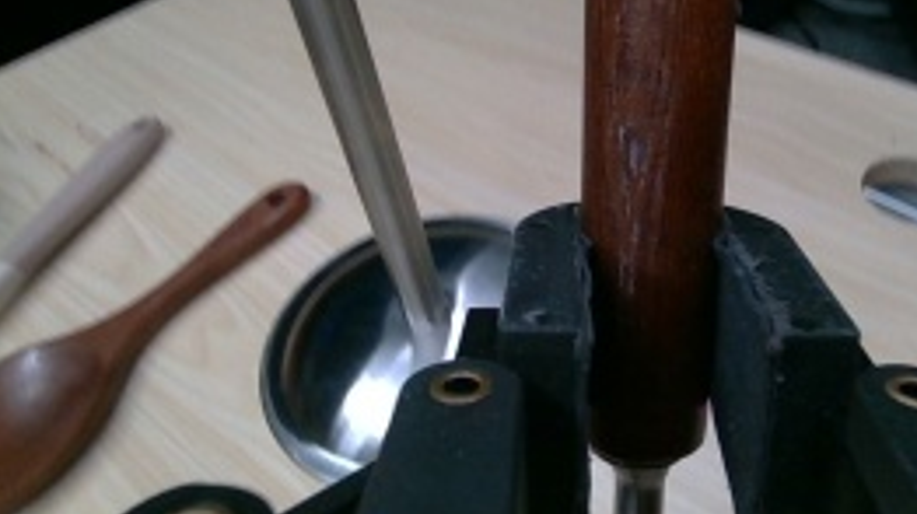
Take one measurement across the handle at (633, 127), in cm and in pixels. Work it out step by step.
Actual size ≈ 1.6 cm
Opposite edges: (581, 126), (724, 130)
Apparent size = √((724 - 581)² + (130 - 126)²) = 143 px
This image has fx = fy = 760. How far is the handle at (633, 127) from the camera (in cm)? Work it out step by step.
Depth = focal length × actual size / apparent size = 760 × 1.6 / 143 = 8.5 cm
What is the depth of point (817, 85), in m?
0.446
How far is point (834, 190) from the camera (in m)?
0.384
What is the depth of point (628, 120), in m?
0.083
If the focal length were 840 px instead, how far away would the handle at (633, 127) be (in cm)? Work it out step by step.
Depth = focal length × actual size / apparent size = 840 × 1.6 / 143 = 9.4 cm
